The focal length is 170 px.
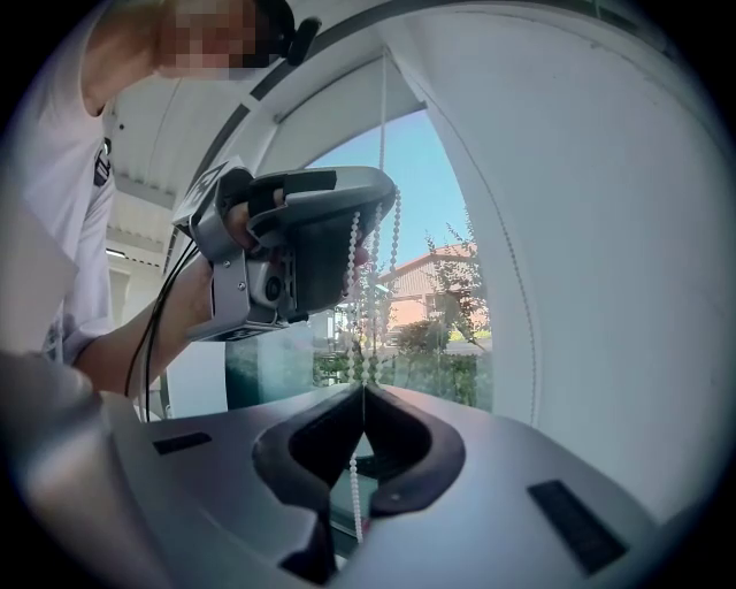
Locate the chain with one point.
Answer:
(396, 229)

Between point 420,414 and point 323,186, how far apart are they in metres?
0.14

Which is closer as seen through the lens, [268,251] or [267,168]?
[268,251]

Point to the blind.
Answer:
[342, 113]

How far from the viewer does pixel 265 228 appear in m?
0.11

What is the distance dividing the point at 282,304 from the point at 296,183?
0.09m

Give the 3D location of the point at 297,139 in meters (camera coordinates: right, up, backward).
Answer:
(-0.263, 0.582, -0.489)

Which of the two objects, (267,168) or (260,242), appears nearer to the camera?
(260,242)

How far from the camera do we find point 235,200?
105 millimetres

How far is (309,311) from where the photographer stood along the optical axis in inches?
5.75

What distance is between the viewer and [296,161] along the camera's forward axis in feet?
1.46

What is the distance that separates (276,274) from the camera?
0.11 m

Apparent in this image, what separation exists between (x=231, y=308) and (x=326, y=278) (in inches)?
2.92

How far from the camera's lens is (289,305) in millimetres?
140

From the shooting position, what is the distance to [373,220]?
5.19 inches

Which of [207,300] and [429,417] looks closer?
[429,417]

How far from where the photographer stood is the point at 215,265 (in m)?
0.10

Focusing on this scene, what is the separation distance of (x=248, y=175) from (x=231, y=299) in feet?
0.30

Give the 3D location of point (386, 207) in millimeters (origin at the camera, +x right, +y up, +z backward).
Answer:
(15, 68, -125)
